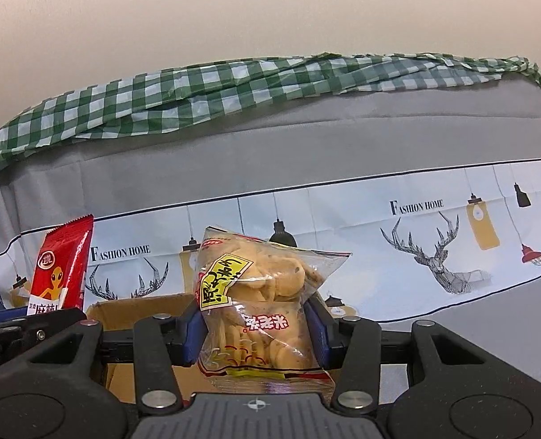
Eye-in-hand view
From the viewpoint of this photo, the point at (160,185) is 0.62 meters away.
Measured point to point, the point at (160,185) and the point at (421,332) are 0.60 meters apart.
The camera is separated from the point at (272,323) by 0.12 meters.
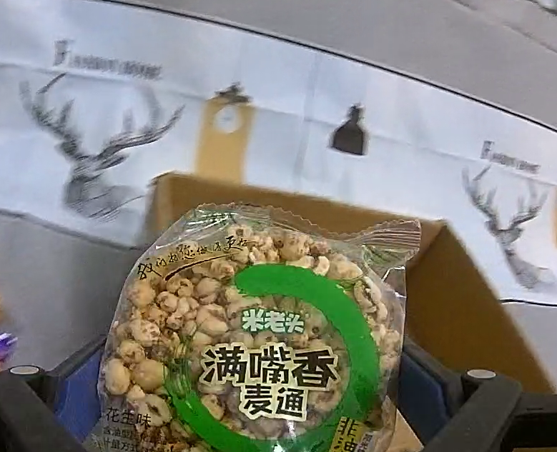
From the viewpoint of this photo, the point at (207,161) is 0.63 meters away.
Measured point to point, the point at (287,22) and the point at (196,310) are 0.56 meters apart.
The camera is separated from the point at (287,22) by 0.62 meters.
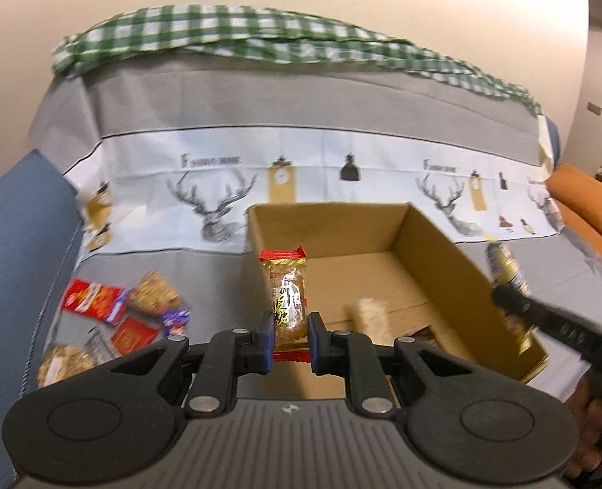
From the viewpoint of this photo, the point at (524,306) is 0.18 meters away.
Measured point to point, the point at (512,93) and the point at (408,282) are 0.93 meters apart.
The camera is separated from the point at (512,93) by 0.78 meters.
